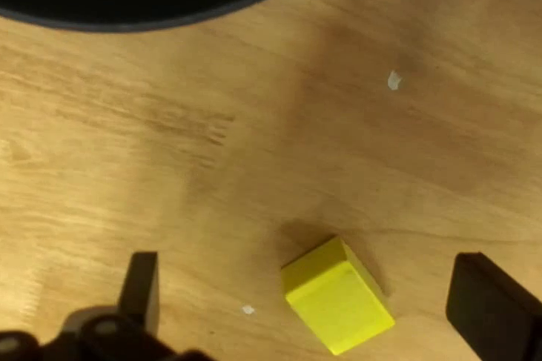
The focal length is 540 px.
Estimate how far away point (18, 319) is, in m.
0.238
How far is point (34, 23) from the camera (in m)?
0.117
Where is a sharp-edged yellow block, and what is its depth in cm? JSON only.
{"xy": [339, 302], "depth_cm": 20.4}
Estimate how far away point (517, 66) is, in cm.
18.2
